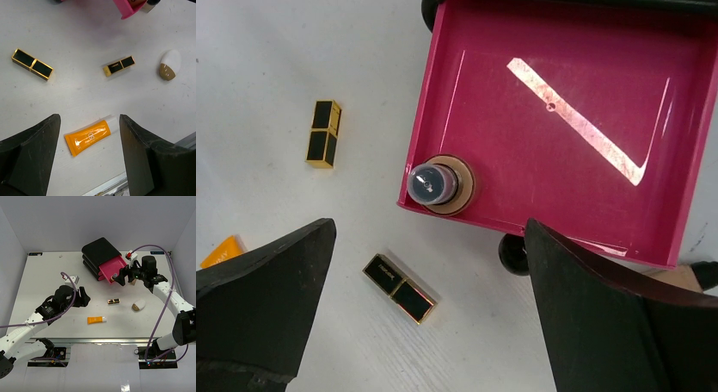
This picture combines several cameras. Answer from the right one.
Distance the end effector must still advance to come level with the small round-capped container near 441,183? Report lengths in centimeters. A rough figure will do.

2 cm

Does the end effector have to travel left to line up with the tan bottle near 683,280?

no

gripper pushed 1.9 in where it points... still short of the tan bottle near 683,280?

no

